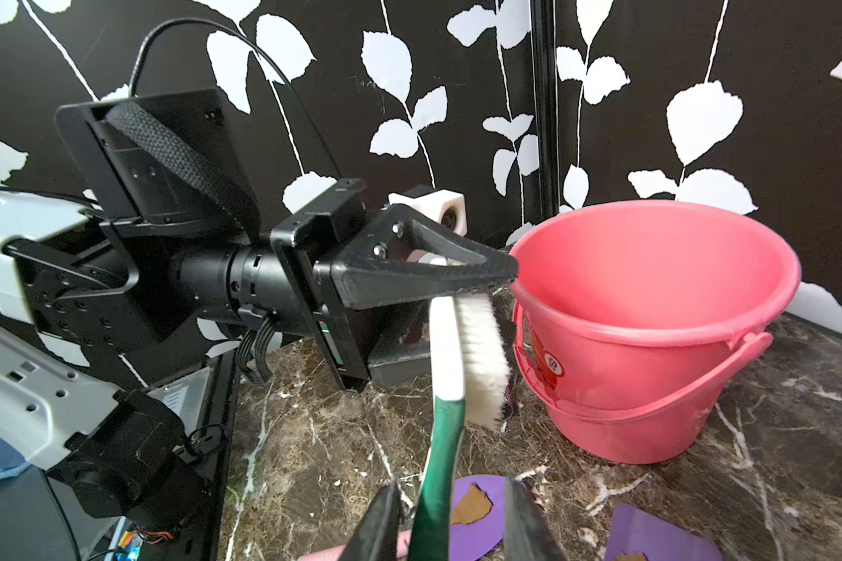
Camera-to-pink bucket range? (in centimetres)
36.3 centimetres
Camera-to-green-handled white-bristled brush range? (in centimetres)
12.7 centimetres
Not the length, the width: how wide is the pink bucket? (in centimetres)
20.7 centimetres
